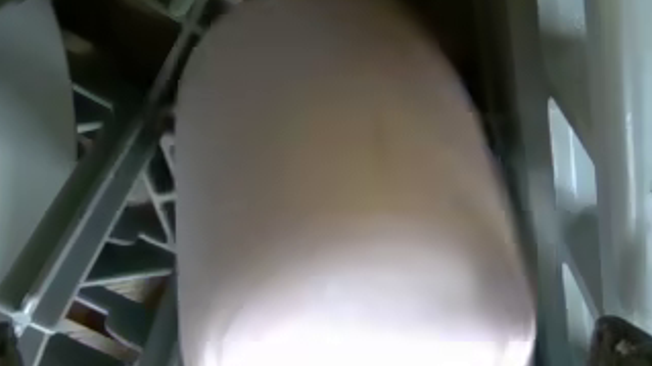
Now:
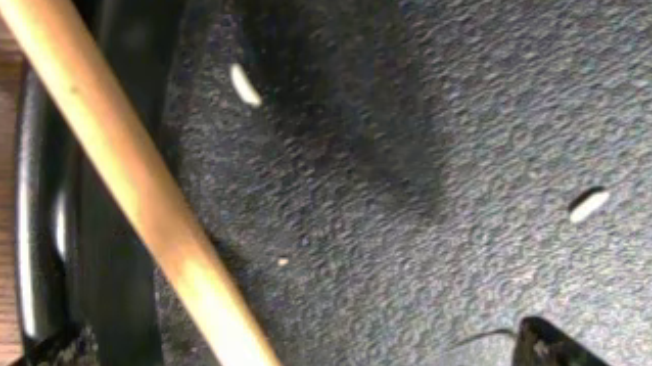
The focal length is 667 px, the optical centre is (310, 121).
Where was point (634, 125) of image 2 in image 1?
out of view
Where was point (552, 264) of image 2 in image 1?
out of view
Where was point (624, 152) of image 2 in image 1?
out of view
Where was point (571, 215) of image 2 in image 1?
out of view
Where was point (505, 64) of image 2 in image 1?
out of view
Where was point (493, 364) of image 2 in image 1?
out of view
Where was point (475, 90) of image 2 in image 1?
out of view
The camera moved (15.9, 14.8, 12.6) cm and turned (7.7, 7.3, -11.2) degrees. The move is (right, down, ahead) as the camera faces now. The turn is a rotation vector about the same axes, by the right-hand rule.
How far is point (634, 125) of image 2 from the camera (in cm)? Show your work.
Same point in image 1: out of view, so can't triangulate
Depth ~ 10.7 cm
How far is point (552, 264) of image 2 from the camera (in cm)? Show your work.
Same point in image 1: out of view, so can't triangulate
Depth ~ 11.6 cm
